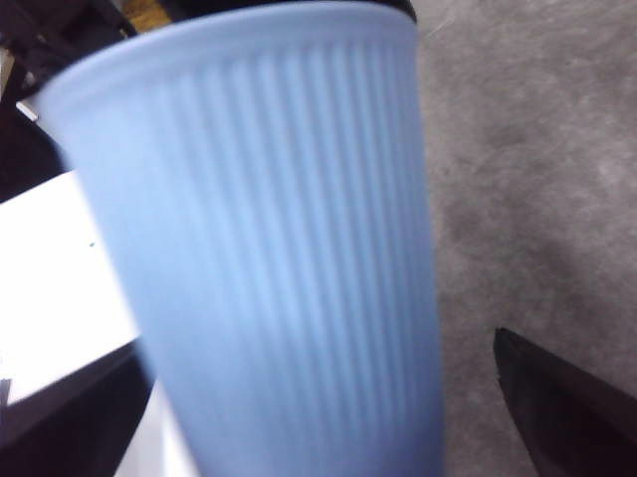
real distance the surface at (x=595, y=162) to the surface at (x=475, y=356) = 139 millimetres
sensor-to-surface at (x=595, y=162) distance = 266 millimetres
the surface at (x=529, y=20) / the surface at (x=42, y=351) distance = 450 millimetres
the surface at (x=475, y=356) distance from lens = 229 millimetres
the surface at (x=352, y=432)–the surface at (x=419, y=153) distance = 53 millimetres
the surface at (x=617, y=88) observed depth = 290 millimetres
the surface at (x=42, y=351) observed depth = 337 millimetres
